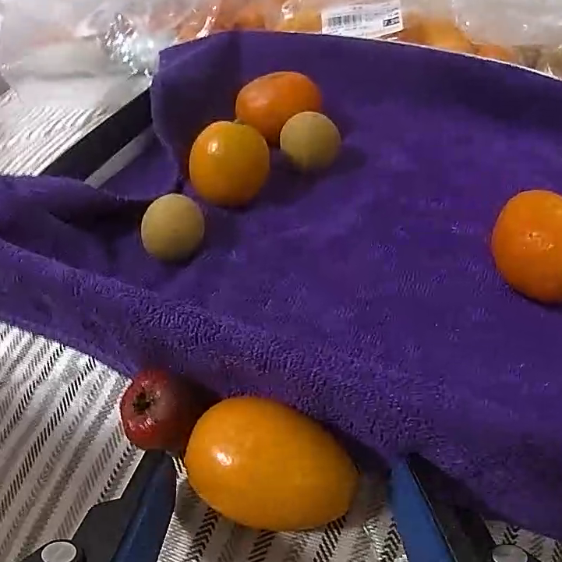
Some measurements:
Q: Hey, how wide's the oval orange fruit located at x=269, y=461? Roughly is fine.
A: 4 cm
Q: Please compare the purple towel located at x=390, y=292 and the small red fruit located at x=153, y=411 and say which is nearer to the camera.
A: the small red fruit
Q: Give me the range from the camera to the oval orange fruit located at x=269, y=461. Roughly is fine.
A: 10 cm
